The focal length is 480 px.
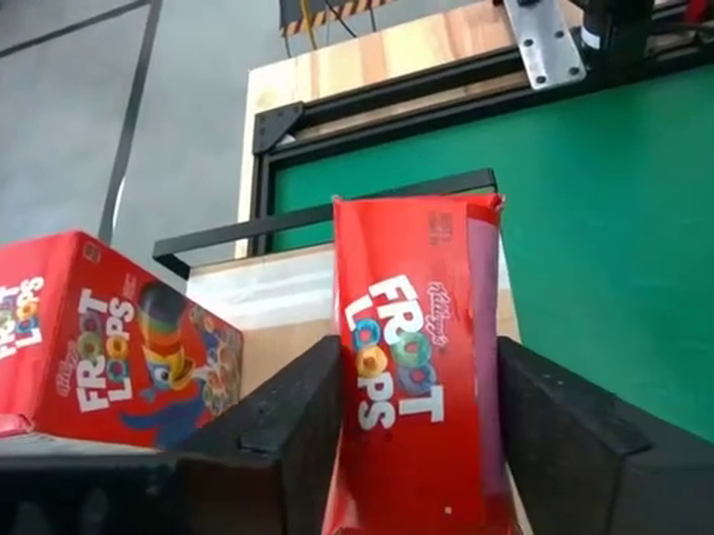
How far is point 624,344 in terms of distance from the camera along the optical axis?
13.87 inches

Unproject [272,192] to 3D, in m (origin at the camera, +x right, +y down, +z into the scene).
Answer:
(-0.090, -0.080, 0.521)

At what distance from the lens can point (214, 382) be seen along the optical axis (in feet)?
0.80

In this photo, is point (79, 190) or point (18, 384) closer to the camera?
point (18, 384)

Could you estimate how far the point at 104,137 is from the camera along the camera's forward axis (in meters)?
2.13

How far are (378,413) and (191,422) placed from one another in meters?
0.15

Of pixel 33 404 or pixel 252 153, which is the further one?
pixel 252 153

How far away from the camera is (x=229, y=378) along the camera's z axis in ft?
0.84

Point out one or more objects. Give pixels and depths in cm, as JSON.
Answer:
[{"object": "red cereal box", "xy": [423, 370], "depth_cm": 9.3}]

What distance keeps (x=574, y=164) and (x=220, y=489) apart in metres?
0.46

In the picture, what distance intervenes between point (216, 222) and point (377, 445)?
5.561 ft

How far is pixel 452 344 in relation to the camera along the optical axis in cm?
9.3

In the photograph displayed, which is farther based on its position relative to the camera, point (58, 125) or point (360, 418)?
point (58, 125)

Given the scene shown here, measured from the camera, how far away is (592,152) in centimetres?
42.9

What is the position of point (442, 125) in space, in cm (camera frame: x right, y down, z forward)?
(8.8, -14.5, 49.1)

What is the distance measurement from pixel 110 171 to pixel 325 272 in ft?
6.66

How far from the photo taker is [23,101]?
8.096ft

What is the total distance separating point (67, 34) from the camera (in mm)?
2635
